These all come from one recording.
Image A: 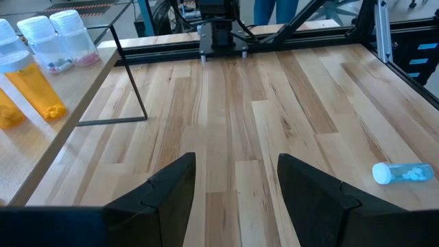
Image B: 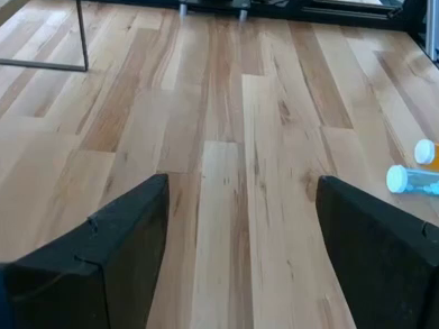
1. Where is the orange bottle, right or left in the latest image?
right
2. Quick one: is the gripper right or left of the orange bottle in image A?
right
